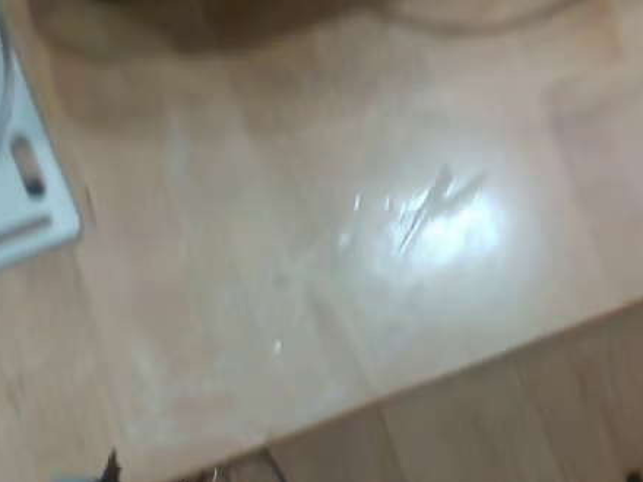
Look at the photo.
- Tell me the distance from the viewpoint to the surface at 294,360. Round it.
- 16 inches
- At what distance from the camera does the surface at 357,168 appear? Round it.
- 16 inches
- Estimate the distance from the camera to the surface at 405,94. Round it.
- 16 inches
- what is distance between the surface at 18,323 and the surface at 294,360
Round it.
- 5 inches
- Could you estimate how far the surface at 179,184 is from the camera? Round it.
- 16 inches
